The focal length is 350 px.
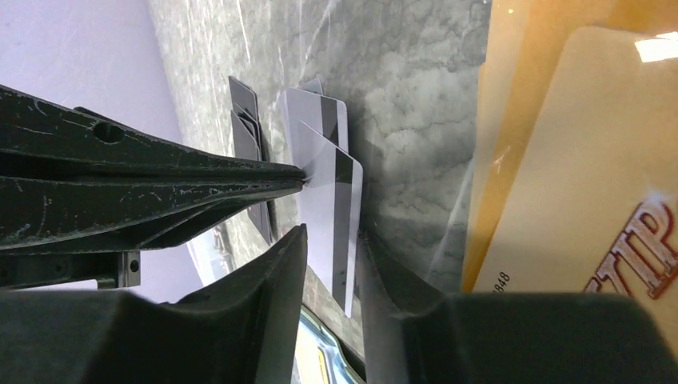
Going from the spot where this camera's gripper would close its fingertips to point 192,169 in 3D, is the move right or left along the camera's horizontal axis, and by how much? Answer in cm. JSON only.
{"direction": "left", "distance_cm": 5.5}

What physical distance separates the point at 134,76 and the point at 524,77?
726 millimetres

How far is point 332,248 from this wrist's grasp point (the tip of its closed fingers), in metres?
0.021

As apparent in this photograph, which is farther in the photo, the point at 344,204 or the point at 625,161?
the point at 344,204

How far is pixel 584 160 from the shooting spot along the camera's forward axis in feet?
0.209

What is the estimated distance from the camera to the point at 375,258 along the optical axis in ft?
0.340

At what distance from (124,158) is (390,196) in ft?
0.321

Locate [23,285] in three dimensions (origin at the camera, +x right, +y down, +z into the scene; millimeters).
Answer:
(-108, 32, 115)

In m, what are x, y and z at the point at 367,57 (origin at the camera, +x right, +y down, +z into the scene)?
(0.008, -0.046, 0.120)

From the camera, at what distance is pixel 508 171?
7.9 cm

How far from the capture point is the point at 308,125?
6.16 inches

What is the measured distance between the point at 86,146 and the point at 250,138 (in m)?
0.134

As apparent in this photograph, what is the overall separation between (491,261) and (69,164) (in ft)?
0.440

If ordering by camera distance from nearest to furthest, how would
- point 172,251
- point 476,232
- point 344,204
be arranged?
point 476,232 → point 344,204 → point 172,251

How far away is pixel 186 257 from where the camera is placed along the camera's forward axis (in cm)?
75.9

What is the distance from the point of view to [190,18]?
342mm

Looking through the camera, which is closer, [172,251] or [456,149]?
[456,149]

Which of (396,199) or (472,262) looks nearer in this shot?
(472,262)

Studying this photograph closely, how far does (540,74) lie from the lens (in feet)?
0.221

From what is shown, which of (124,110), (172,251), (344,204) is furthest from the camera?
(172,251)

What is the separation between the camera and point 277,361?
85 mm

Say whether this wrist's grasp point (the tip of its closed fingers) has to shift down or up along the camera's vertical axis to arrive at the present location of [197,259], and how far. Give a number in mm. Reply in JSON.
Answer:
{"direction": "down", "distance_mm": 86}

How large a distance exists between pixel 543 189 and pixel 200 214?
0.152 m

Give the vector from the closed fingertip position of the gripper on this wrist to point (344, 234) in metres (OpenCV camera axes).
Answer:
(0.005, 0.001, 0.006)

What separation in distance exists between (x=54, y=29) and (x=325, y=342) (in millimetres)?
683

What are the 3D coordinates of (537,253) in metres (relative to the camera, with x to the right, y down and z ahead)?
(0.043, 0.014, 0.077)

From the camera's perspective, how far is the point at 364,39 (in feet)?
0.390
